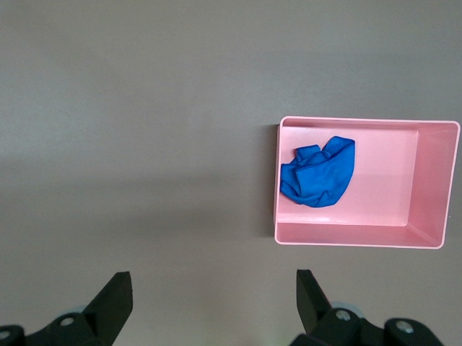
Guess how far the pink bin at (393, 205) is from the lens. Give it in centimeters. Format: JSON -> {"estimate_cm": 61.6}
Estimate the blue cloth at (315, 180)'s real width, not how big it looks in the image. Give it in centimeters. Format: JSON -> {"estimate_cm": 14.9}
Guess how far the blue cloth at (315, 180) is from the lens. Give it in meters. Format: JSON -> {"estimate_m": 0.571}
